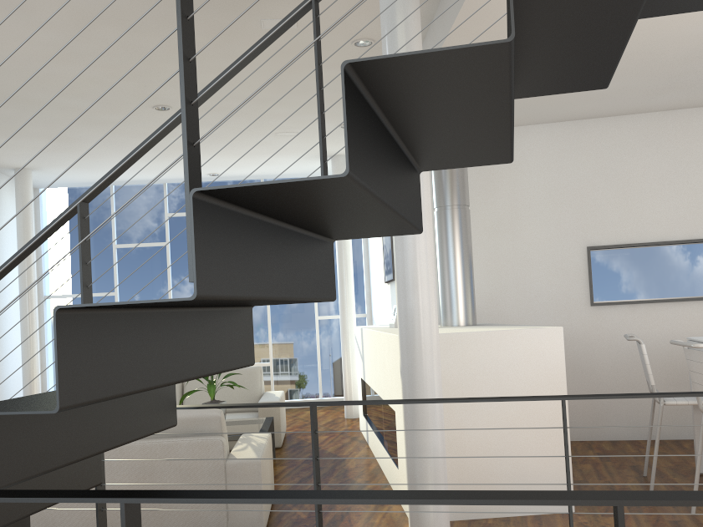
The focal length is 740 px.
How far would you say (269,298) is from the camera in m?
1.47

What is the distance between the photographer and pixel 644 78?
428 centimetres

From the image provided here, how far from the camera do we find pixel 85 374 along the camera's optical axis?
1244mm

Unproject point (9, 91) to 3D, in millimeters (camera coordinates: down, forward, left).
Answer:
(-1039, 4482, 2065)

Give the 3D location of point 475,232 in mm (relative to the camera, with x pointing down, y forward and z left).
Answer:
(-218, 5267, -875)

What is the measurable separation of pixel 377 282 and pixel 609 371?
258 centimetres

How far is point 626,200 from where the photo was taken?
507 cm

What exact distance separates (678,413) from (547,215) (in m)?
1.58

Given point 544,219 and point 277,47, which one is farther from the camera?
point 544,219

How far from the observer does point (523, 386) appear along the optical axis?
337cm

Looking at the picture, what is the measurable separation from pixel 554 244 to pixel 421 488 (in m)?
2.95

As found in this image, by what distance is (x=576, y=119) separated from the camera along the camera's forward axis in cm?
515

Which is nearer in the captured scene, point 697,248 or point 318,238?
point 318,238

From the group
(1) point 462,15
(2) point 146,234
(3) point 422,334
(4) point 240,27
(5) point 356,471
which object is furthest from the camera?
(2) point 146,234

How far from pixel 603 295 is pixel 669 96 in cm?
136

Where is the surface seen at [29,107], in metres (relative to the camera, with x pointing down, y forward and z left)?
(-1.02, 4.82, 2.09)

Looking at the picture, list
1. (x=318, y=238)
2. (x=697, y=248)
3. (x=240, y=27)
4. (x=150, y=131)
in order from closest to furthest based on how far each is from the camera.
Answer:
1. (x=318, y=238)
2. (x=240, y=27)
3. (x=697, y=248)
4. (x=150, y=131)

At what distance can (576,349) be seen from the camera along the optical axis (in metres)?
5.08

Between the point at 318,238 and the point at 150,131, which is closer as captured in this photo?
the point at 318,238

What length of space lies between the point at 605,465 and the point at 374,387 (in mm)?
1440

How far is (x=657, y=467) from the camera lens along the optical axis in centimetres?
415

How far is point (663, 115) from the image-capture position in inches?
199

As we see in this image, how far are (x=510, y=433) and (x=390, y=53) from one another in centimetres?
176
